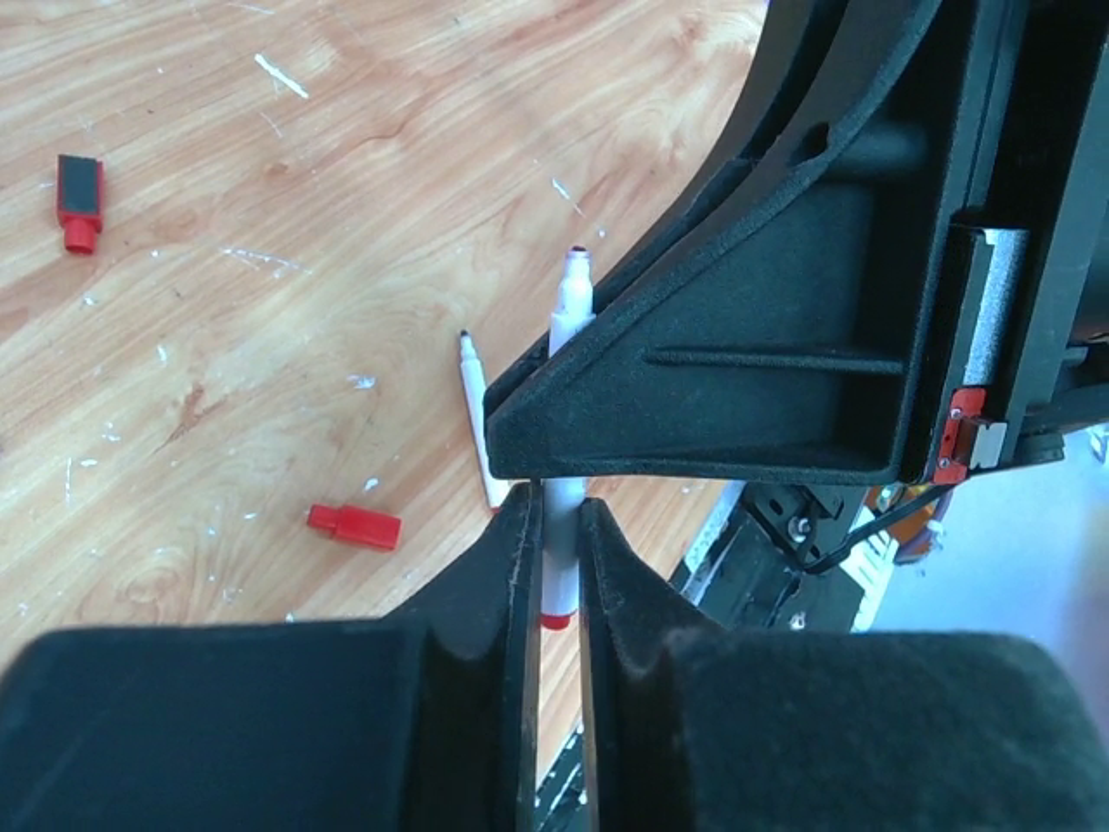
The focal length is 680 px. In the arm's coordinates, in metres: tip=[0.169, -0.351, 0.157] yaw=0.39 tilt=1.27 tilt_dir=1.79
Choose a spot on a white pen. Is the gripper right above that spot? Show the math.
White pen: at (564, 493)
Where the gripper would land: (387, 574)
Gap right in the picture ~ -0.006 m (measured in the arm's xy plane; from this camera angle, the point appears right of the landing spot)
Gap up in the picture ~ -0.001 m
Picture right, in the arm's axes = (cos(yaw), sin(yaw)) = (cos(0.39), sin(0.39)) = (0.925, 0.380)
Picture up, in the arm's axes = (-sin(yaw), cos(yaw)) = (-0.380, 0.925)
Move = gap right * picture right + gap up * picture up = -0.006 * (0.925, 0.380) + (-0.001) * (-0.380, 0.925) = (-0.005, -0.003) m
New position = tip + move = (0.169, -0.351) + (-0.005, -0.003) = (0.164, -0.354) m
Distance to move = sqrt((-0.005)**2 + (-0.003)**2) = 0.006 m
Lined up (within 0.02 m)? 0.006 < 0.02, so yes
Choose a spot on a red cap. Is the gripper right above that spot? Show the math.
Red cap: at (352, 524)
Where the gripper would land: (387, 574)
Gap right in the picture ~ -0.018 m
Gap up in the picture ~ 0.016 m
Picture right, in the arm's axes = (cos(yaw), sin(yaw)) = (cos(0.39), sin(0.39)) = (0.925, 0.380)
Picture up, in the arm's axes = (-sin(yaw), cos(yaw)) = (-0.380, 0.925)
Move = gap right * picture right + gap up * picture up = -0.018 * (0.925, 0.380) + 0.016 * (-0.380, 0.925) = (-0.023, 0.008) m
New position = tip + move = (0.169, -0.351) + (-0.023, 0.008) = (0.146, -0.343) m
Distance to move = sqrt((-0.023)**2 + 0.008**2) = 0.024 m
Lined up (within 0.02 m)? 0.024 >= 0.02, so no
